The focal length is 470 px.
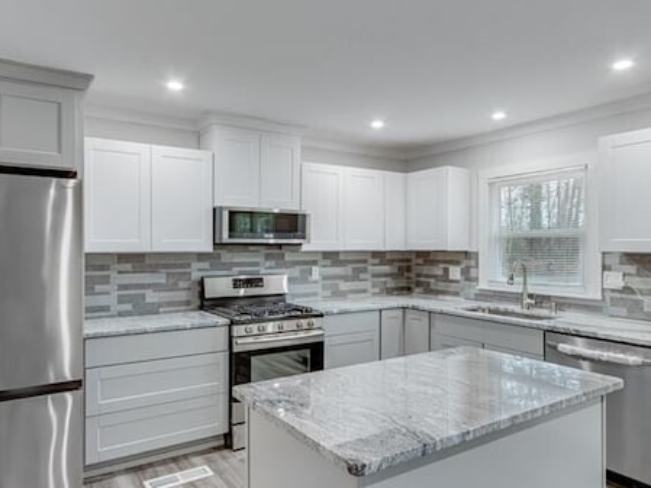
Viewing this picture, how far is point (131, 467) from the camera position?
3022 mm

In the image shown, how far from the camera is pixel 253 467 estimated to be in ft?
5.68

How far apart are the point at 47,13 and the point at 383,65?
169 cm

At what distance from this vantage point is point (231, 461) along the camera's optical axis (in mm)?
3143

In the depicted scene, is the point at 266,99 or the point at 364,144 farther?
the point at 364,144

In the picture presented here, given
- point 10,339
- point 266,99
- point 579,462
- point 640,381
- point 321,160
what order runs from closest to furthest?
point 579,462, point 10,339, point 640,381, point 266,99, point 321,160

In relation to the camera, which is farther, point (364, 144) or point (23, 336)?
point (364, 144)

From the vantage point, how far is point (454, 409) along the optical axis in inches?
61.1

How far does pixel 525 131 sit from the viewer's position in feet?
13.5

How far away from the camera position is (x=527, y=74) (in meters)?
2.90

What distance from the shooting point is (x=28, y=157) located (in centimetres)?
247

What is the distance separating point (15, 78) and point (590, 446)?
318cm

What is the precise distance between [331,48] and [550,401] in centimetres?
192

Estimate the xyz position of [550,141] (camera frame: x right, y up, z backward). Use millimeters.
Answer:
(1830, 838, -3967)

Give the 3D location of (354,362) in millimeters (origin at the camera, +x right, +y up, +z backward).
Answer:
(248, -1032, -4100)

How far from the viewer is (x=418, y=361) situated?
2.21 m

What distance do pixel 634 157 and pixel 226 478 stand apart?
3270 mm

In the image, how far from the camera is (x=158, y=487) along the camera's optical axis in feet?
9.15

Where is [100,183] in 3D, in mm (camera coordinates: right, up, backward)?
(-1523, 412, -3147)

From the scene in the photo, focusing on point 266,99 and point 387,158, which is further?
point 387,158

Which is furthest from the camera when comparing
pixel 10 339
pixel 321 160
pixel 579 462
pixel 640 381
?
pixel 321 160

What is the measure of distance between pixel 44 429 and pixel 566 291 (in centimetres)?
372

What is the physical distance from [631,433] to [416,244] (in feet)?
7.84
